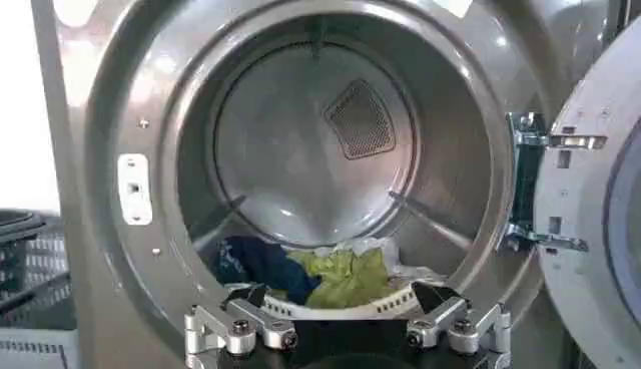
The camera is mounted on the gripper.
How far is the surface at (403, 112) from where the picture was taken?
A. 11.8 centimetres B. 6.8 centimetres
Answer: A
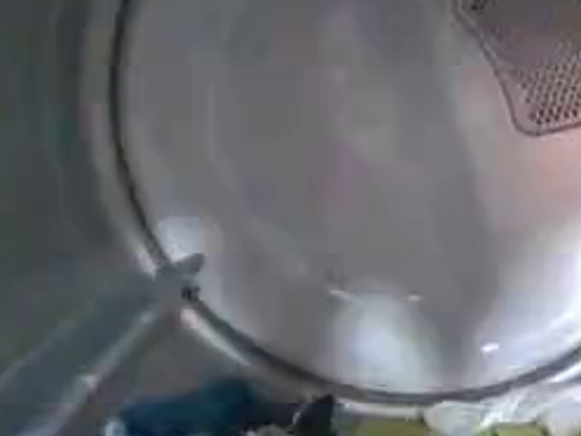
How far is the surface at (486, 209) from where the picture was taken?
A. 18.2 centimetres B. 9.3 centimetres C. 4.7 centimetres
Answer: B
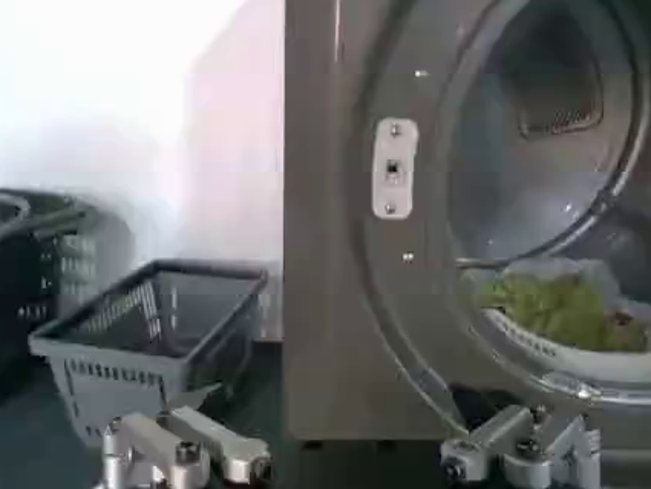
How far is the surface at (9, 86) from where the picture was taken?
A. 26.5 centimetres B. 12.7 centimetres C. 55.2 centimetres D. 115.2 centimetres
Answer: B
